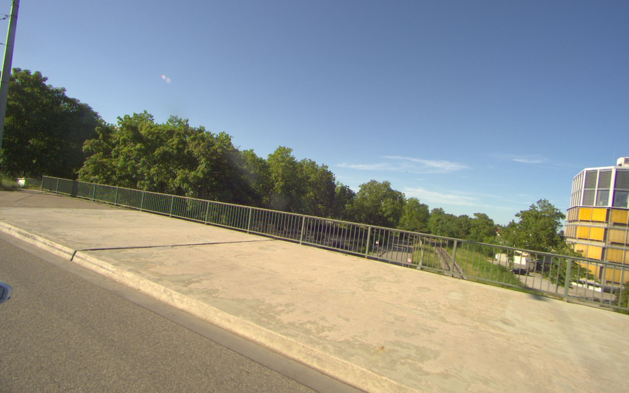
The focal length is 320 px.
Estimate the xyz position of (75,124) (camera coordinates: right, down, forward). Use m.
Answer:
(-22.73, -7.30, 30.54)

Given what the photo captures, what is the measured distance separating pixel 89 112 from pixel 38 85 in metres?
4.21

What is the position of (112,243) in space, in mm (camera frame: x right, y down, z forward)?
(-4492, 818, 7154)

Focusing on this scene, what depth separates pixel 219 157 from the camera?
17935mm

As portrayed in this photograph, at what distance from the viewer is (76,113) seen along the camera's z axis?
31.4 m

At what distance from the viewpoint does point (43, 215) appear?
33.9 ft

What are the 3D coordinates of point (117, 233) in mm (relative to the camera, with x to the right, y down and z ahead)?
(-5268, 712, 8580)

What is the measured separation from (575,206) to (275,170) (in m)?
67.2

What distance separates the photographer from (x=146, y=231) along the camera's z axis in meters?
9.48

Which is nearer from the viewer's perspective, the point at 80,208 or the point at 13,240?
the point at 13,240

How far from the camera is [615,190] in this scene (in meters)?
60.0

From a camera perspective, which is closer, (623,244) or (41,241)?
(41,241)

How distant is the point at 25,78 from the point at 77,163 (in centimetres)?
752

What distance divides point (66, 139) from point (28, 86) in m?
4.94

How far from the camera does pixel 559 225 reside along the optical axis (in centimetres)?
7945

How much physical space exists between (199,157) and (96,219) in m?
7.45

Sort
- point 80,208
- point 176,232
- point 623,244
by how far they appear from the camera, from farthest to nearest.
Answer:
point 623,244 > point 80,208 > point 176,232

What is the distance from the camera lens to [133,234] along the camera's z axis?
8571mm

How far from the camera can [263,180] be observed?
54.1 metres

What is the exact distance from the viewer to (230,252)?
7898mm

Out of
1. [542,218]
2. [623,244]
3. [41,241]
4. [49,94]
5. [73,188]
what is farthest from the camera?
[542,218]

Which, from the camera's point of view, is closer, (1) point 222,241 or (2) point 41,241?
(2) point 41,241

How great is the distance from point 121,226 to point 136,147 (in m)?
12.5
